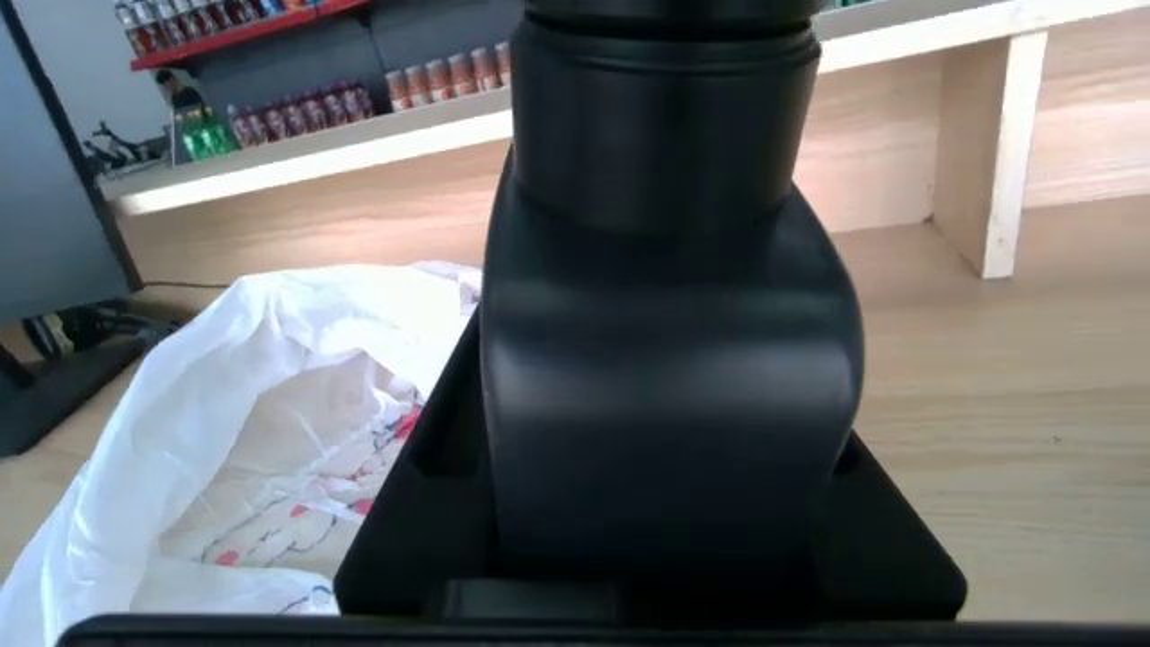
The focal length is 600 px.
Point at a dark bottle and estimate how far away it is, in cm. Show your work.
Position in the image: (672, 320)
Opposite edges: (484, 293), (854, 293)
Apparent size = 854 − 484 = 370 px
Physical size ≈ 3.7 cm
Distance from the camera = focal length × physical size ÷ apparent size = 600 × 3.7 ÷ 370 = 6.0 cm
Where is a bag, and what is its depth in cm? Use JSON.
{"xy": [202, 523], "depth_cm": 38.2}
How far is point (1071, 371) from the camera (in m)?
0.328
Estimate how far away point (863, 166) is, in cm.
48.4
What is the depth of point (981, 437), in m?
0.304
